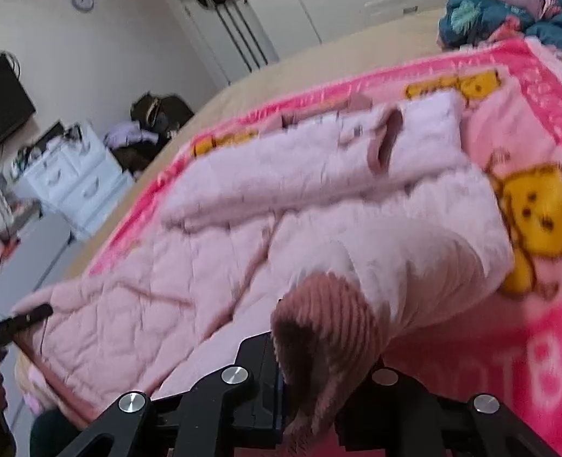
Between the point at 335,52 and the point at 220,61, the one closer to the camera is the point at 335,52.
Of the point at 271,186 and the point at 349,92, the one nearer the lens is the point at 271,186.
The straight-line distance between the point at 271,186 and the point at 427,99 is 26.9 centimetres.
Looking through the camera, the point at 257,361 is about 8.4 centimetres away.
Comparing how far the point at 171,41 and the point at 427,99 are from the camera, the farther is the point at 171,41.
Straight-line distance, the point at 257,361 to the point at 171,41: 365.3 centimetres.
